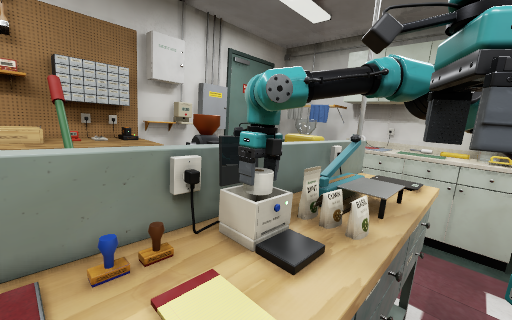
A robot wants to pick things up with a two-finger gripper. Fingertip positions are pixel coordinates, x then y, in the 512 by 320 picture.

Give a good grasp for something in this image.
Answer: [[85, 266], [126, 243]]

